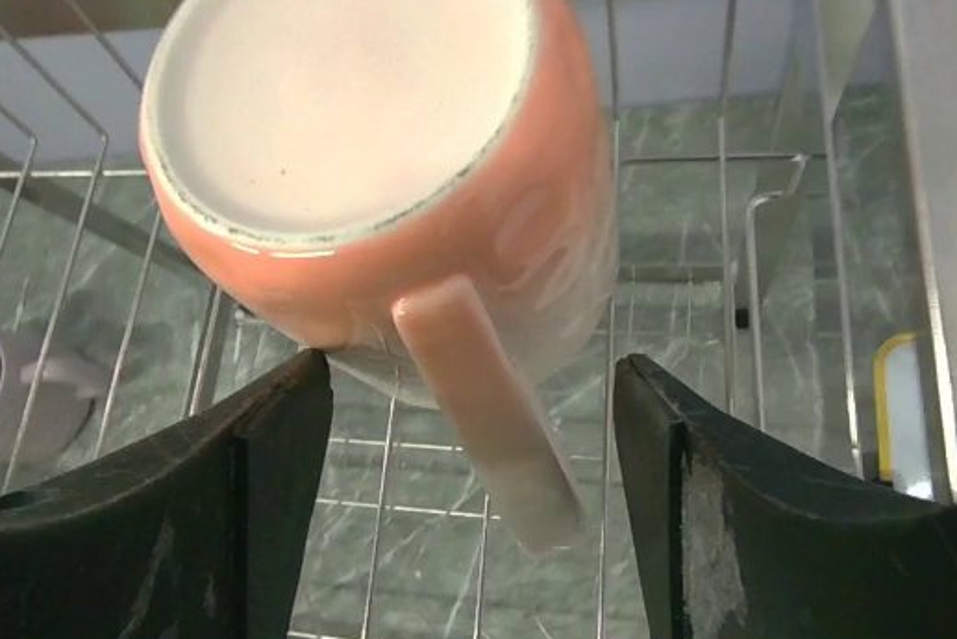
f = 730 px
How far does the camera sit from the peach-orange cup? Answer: Approximately 0.117 meters.
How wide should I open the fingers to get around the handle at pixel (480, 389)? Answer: Approximately 0.016 meters.
